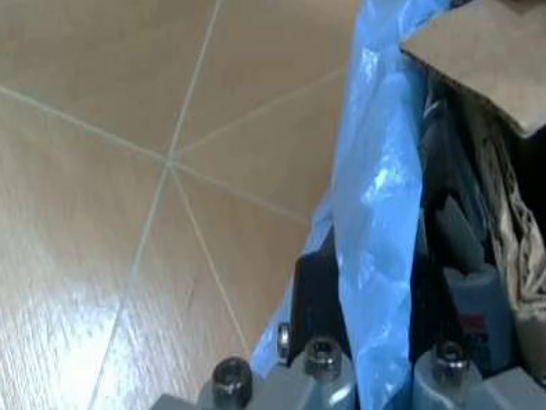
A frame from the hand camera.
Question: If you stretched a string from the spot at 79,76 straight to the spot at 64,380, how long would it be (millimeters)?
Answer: 163

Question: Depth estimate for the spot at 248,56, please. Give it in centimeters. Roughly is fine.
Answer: 38

